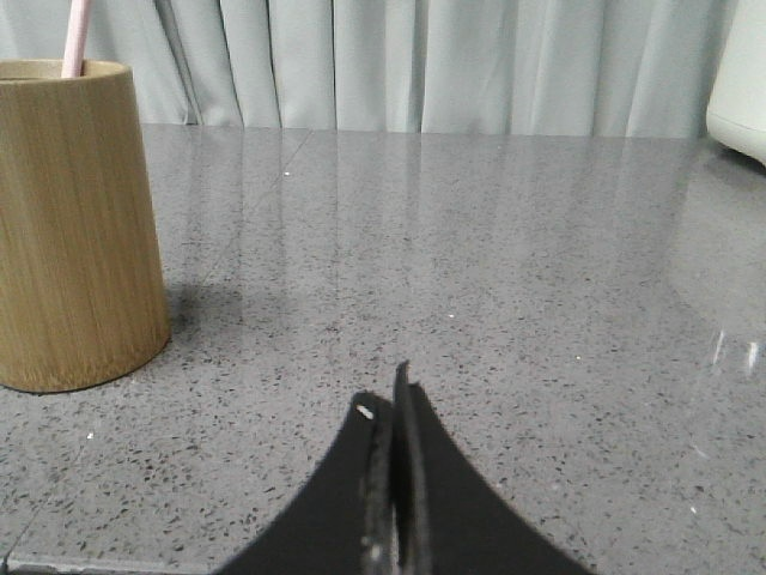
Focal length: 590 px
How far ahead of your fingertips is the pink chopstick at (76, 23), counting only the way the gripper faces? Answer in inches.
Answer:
7.4 inches or so.
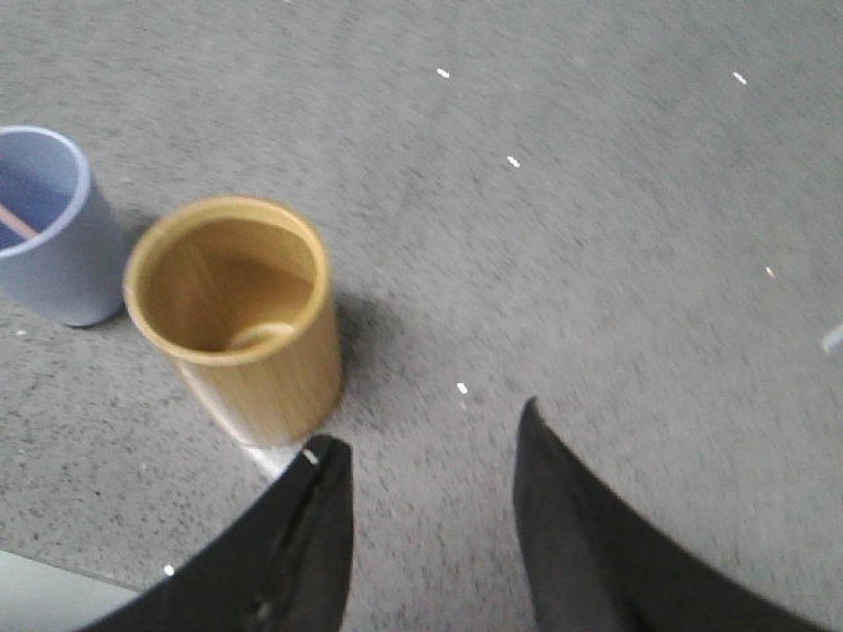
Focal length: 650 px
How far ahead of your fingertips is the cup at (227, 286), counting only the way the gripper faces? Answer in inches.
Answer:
8.7 inches or so.
